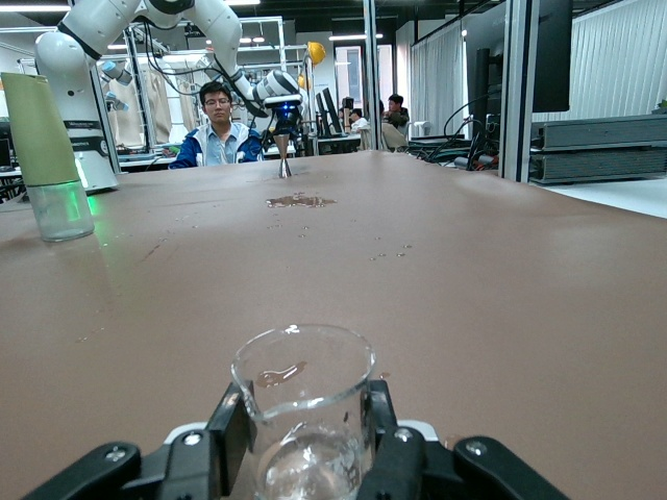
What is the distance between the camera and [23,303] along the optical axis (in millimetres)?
373

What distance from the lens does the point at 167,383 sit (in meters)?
0.238

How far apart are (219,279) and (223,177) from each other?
96.6 centimetres

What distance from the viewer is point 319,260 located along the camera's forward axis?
0.433m

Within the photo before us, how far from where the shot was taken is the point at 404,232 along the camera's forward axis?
20.23 inches

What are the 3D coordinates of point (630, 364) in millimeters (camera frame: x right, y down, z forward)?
(165, 63, 224)

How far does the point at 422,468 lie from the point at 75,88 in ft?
4.052

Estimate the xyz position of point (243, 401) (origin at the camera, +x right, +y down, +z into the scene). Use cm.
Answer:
(-3.3, 5.3, 14.3)

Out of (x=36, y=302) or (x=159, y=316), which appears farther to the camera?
(x=36, y=302)

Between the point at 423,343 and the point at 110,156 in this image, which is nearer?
the point at 423,343

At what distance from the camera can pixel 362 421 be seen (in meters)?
0.139

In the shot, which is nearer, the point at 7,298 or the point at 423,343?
the point at 423,343

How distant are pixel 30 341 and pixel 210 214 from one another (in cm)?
44.7

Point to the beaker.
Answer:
(302, 368)

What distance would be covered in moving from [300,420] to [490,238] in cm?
39.4

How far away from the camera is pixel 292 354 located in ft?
0.538

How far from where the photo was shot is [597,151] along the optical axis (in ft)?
2.577

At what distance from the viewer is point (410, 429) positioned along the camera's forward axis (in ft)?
0.382
